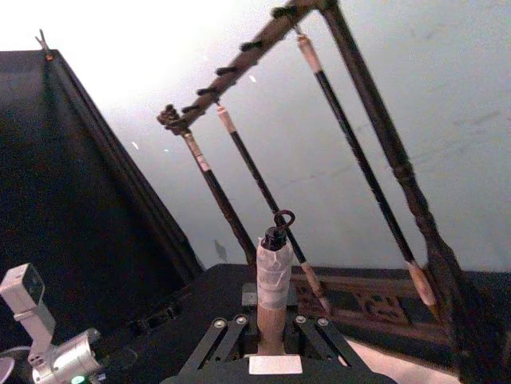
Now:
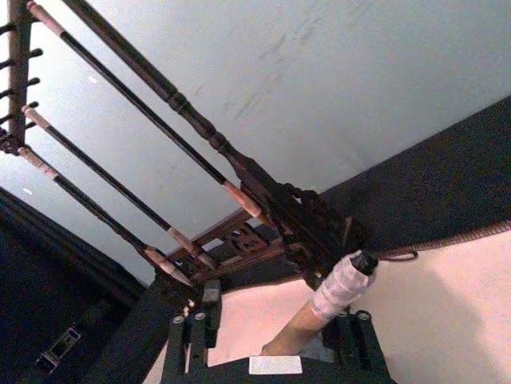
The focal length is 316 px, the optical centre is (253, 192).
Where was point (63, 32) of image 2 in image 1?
[320, 71]
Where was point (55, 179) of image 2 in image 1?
[207, 172]
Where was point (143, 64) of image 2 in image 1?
[388, 125]
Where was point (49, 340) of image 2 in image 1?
[110, 283]
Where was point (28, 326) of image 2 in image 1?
[99, 263]
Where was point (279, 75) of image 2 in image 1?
[467, 147]
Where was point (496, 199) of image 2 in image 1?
out of view
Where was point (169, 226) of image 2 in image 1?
[304, 260]
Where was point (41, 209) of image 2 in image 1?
[140, 164]
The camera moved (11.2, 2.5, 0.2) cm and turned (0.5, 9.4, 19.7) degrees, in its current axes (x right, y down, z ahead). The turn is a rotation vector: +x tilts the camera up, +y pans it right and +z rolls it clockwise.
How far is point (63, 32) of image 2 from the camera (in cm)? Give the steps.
Match in image 1: (320, 71)
Lens distortion: small
Corrected for the turn = (320, 71) rotated by (-0.5, -9.4, -19.7) degrees = (225, 69)
Parallax in x = 225 - 63 = 162 px
Pixels from centre = 225 - 253 = -28 px
Depth = (focal length * move right - pixels from centre * move ahead) / parallax = (316 * 11.2 - (-28) * 0.2) / 162 = (3539.2 - (-5.6)) / 162 = 3544.8 / 162 = 21.9 cm
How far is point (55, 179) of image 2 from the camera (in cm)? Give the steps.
Match in image 1: (207, 172)
Lens distortion: small
Corrected for the turn = (207, 172) rotated by (-0.5, -9.4, -19.7) degrees = (150, 200)
Parallax in x = 150 - 55 = 95 px
Pixels from centre = 150 - 253 = -103 px
Depth = (focal length * move right - pixels from centre * move ahead) / parallax = (316 * 11.2 - (-103) * 0.2) / 95 = (3539.2 - (-20.6)) / 95 = 3559.8 / 95 = 37.5 cm
